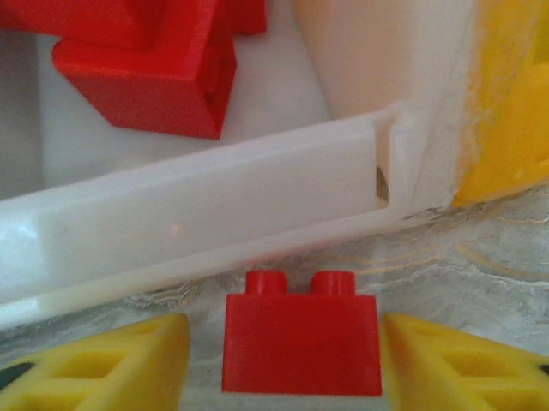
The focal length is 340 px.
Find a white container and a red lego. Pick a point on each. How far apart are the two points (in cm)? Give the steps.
White container: pixel (214, 214), depth ≈ 6.8 cm
Red lego: pixel (300, 347), depth ≈ 6.7 cm
Difference across the image ≈ 3.2 cm
Depth difference = 6.8 - 6.7 = 0.1 cm
Straight-line distance = √(difference across the image² + depth difference²) = √(3.2² + 0.1²) = 3.2 cm
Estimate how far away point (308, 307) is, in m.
0.069
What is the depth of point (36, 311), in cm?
7.1
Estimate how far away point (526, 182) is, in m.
0.073
